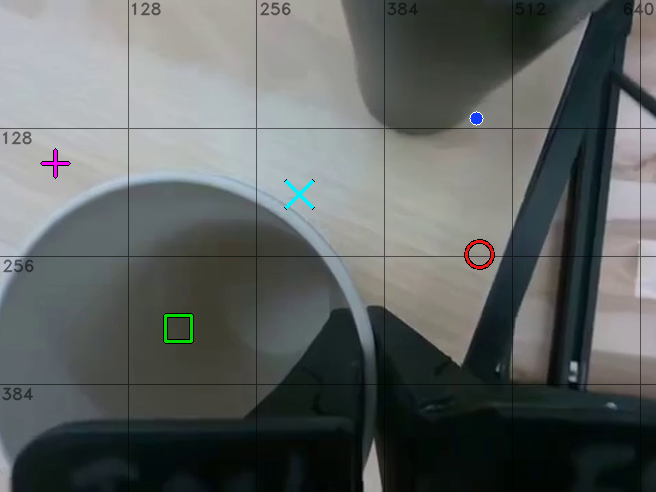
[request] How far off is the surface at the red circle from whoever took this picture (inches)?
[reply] Around 8.3 inches.
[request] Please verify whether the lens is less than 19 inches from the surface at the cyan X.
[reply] yes
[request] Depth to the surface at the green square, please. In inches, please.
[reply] 6.0 inches, roughly.
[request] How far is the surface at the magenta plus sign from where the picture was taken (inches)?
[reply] The surface at the magenta plus sign sits about 8.8 inches away.
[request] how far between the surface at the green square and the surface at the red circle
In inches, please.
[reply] approx 5.4 inches
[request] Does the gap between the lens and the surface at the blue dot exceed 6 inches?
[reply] yes
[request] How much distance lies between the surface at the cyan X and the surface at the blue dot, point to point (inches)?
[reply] Best guess: 3.5 inches.
